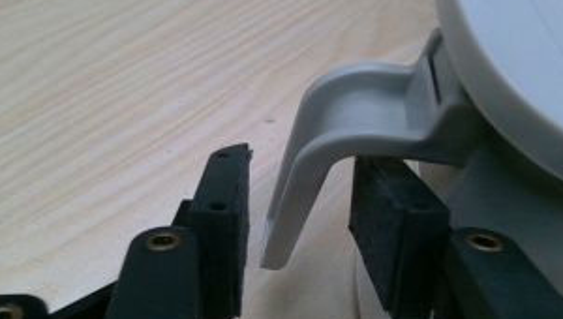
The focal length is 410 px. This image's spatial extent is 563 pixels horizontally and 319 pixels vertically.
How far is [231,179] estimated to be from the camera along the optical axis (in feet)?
0.307

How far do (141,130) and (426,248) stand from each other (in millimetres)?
153

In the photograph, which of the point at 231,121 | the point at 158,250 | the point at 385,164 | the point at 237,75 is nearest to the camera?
the point at 158,250

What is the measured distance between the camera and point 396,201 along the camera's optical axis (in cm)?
8.0

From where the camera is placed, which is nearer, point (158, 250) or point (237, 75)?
point (158, 250)

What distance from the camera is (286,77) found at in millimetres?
227

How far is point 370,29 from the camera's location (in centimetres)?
26.3

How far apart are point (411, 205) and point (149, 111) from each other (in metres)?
0.156

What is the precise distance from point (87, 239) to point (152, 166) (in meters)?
0.042

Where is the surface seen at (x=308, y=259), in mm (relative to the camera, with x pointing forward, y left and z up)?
(161, -11, -40)

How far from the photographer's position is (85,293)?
0.472 feet

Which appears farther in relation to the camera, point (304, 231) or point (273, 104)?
point (273, 104)

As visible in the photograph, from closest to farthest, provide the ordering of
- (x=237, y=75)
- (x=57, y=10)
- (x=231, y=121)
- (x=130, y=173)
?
1. (x=130, y=173)
2. (x=231, y=121)
3. (x=237, y=75)
4. (x=57, y=10)

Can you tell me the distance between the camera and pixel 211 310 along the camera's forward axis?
0.267 ft

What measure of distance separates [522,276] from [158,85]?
19.1 cm

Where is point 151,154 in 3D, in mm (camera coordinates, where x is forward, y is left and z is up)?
(186, 60, 2)

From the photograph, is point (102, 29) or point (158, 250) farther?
point (102, 29)

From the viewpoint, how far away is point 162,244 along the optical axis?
71mm

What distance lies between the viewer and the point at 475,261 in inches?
2.64

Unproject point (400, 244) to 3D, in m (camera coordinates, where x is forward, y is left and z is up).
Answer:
(0.078, -0.023, -0.016)

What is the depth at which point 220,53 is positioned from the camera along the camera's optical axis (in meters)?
0.235

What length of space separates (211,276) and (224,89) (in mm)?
151

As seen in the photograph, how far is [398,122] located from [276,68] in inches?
5.51
